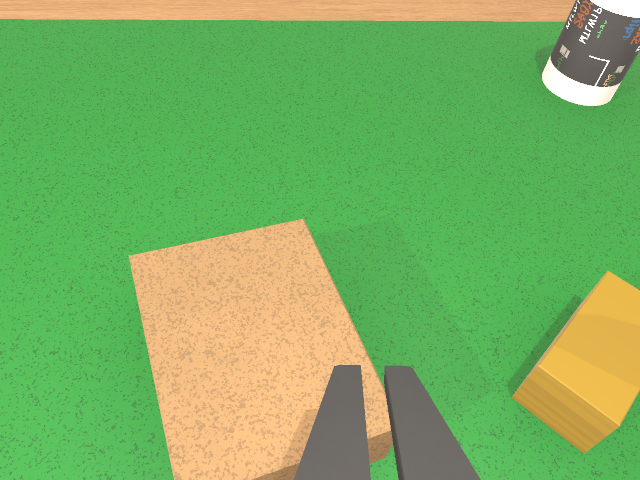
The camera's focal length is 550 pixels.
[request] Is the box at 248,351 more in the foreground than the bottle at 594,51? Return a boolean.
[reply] true
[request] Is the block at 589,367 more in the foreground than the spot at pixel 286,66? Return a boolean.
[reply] true
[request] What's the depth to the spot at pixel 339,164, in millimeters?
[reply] In camera coordinates, the spot at pixel 339,164 has a depth of 308 mm.
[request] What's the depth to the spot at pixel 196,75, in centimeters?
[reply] In camera coordinates, the spot at pixel 196,75 has a depth of 35.0 cm.
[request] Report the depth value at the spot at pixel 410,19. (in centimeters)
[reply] The camera sees the spot at pixel 410,19 at a depth of 177.4 cm.
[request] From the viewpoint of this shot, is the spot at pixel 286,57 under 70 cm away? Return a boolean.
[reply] true
